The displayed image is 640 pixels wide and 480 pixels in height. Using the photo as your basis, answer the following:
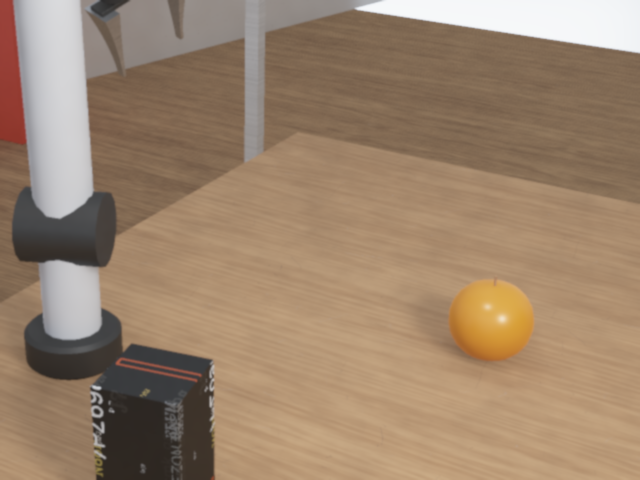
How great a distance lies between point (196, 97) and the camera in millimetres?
4171

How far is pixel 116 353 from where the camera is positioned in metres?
1.027

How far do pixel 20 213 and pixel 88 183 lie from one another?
2.58 inches

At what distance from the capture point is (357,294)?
1.184 meters

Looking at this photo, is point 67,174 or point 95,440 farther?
point 67,174

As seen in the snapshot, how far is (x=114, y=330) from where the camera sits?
1026 mm

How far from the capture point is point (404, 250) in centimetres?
129.0

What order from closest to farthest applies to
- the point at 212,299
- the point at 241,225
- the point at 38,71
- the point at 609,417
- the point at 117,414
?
the point at 117,414
the point at 38,71
the point at 609,417
the point at 212,299
the point at 241,225

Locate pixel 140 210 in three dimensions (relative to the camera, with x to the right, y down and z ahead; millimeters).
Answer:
(-528, -87, 3171)

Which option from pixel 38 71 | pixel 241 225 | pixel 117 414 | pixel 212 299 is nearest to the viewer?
pixel 117 414

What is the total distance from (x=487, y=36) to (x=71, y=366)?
4.459m

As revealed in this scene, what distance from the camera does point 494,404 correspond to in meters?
0.996

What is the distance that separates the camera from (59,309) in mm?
995

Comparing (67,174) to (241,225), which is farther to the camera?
(241,225)

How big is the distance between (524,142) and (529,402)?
2.919m

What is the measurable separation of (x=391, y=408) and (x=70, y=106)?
1.284 feet

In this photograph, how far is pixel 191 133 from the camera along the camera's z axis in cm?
379.5

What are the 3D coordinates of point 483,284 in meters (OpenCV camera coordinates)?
(0.159, 0.043, 1.050)

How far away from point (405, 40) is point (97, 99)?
1630 millimetres

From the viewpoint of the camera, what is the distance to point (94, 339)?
39.75 inches

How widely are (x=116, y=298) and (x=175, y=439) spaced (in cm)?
39.9

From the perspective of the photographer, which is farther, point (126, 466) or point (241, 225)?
point (241, 225)

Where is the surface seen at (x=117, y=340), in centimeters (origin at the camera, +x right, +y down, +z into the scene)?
(-19.3, 9.6, 102.5)
